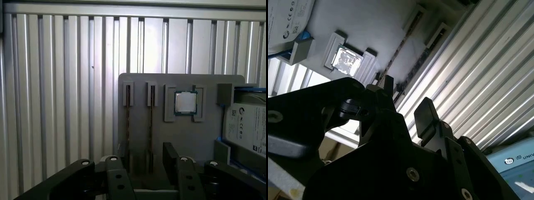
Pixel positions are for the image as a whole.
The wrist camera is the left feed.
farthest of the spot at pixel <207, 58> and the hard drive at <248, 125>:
the spot at pixel <207, 58>
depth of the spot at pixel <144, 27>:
26.1 cm
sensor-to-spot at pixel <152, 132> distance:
26.6 cm
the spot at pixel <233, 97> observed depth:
23.0 cm
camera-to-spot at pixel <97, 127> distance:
27.2 cm
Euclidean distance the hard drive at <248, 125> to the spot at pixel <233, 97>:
4.2 cm
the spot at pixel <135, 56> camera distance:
26.4 cm
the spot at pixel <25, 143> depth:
27.1 cm
